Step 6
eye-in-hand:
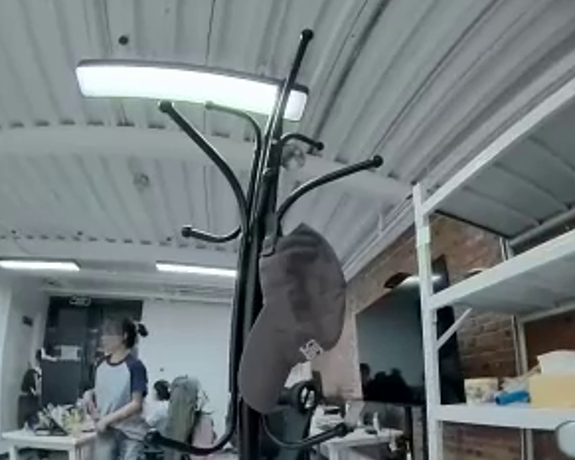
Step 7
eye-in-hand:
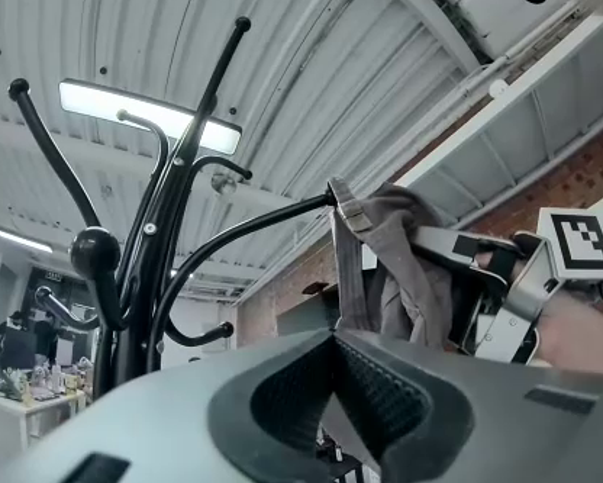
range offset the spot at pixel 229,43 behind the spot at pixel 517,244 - 0.3 feet
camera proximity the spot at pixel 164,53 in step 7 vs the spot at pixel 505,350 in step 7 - the spot at pixel 505,350 in step 7
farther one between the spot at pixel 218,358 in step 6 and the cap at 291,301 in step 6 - the spot at pixel 218,358 in step 6
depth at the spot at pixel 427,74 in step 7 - 4.0 feet
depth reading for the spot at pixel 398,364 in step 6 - 5.2 feet
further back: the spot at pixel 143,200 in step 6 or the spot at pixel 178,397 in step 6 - the spot at pixel 143,200 in step 6
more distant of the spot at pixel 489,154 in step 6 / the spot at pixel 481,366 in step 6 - the spot at pixel 481,366 in step 6
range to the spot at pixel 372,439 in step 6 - 5.5 feet
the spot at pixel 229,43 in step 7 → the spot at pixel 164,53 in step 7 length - 4.8 feet
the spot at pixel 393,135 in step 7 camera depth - 5.7 feet
